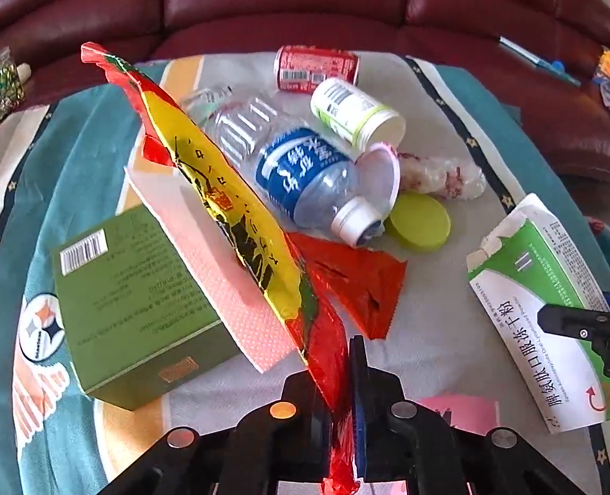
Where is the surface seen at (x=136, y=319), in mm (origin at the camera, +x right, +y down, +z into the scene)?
(-84, 34, 142)

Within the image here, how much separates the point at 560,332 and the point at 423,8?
3.392ft

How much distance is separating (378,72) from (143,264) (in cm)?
40.8

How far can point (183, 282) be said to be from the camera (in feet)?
0.509

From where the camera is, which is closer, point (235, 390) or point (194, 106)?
point (235, 390)

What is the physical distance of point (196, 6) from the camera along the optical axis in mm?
674

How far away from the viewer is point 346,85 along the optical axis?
0.289 meters

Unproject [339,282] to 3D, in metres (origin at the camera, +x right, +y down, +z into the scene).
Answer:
(0.019, 0.020, 0.182)

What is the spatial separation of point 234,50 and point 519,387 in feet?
2.359

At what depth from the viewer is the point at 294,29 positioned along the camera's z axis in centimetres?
65.7

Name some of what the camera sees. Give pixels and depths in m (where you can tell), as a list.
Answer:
- red can (317,69): 0.323 m
- small red wrapper (359,283): 0.188 m
- green box (136,304): 0.146 m
- white cup (356,114): 0.270 m
- green lid (420,222): 0.250 m
- plastic water bottle (295,172)

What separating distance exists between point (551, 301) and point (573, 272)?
23 millimetres

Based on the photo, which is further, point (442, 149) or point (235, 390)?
point (442, 149)

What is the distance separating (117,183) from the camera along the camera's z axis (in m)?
0.274

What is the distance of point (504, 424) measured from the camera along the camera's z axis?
0.170 m

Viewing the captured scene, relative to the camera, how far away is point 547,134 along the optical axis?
21.09 inches

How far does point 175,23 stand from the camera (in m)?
0.695

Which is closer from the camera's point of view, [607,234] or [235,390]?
[235,390]
